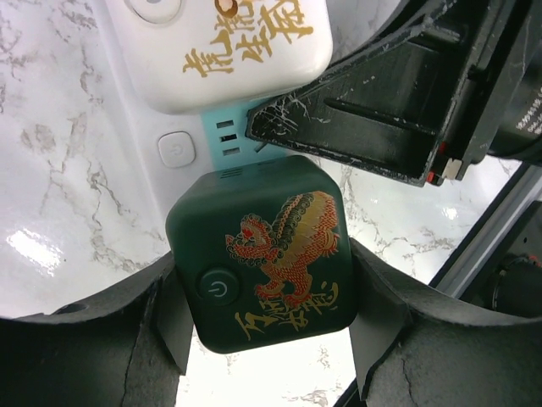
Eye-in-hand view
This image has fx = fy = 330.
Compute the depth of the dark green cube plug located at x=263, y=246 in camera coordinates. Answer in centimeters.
10.2 cm.
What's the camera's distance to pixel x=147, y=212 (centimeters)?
Looks like 18.1 cm.
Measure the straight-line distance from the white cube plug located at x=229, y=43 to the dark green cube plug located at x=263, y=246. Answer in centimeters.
Estimated: 5.9 cm.
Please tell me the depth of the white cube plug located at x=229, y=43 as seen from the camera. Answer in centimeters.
Estimated at 9.0 cm.
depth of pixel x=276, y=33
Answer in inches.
Around 3.6 in.
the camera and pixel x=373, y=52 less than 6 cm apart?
No.
